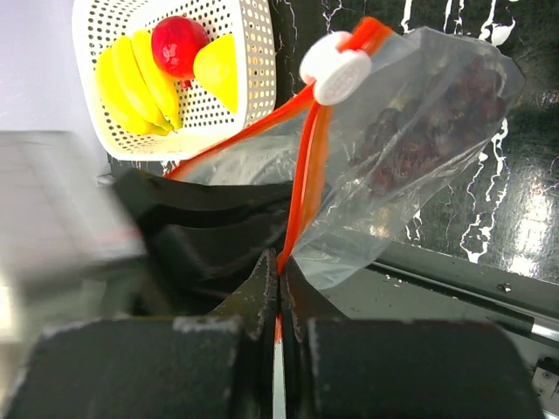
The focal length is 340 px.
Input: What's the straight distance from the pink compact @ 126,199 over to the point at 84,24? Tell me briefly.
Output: I'd need a view that shows the pink compact, and this one doesn't.
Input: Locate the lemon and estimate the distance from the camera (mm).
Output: 218,65, 384 mm
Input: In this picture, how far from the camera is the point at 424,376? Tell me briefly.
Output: Its depth is about 31 mm.
